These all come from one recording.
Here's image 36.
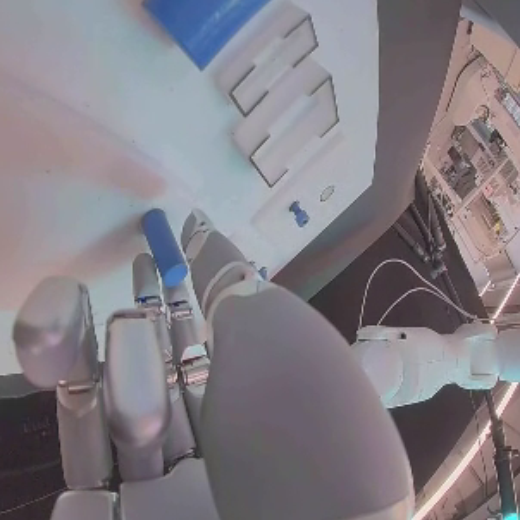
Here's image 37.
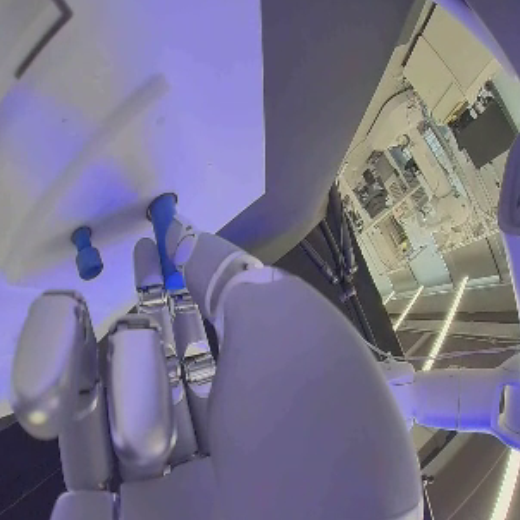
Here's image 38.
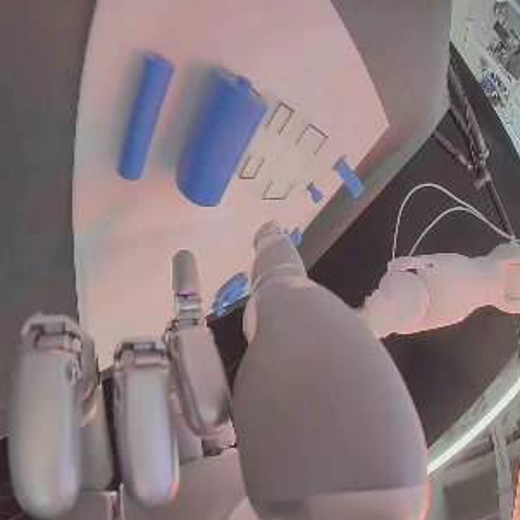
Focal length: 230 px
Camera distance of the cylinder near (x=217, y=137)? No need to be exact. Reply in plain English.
Approximately 116 mm.
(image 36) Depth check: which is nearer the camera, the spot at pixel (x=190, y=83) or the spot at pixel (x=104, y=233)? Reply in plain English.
The spot at pixel (x=190, y=83).
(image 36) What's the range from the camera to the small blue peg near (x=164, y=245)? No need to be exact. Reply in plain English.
Its depth is about 126 mm.
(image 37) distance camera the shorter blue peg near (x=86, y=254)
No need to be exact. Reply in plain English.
Looks like 96 mm.
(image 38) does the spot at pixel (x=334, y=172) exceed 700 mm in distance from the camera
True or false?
False
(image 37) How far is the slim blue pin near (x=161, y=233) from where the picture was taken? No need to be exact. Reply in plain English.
Roughly 127 mm.
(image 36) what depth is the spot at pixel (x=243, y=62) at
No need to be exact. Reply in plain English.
About 109 mm from the camera.
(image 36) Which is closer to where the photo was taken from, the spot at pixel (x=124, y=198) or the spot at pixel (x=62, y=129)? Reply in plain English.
The spot at pixel (x=62, y=129), by the look of it.
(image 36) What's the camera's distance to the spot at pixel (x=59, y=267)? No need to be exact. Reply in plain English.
Estimated at 120 mm.
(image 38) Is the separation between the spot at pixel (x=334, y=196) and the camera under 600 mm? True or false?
True
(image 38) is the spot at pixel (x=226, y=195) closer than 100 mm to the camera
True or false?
False
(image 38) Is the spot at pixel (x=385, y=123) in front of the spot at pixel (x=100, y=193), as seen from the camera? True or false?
False
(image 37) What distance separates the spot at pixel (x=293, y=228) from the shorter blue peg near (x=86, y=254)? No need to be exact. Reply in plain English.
About 425 mm.
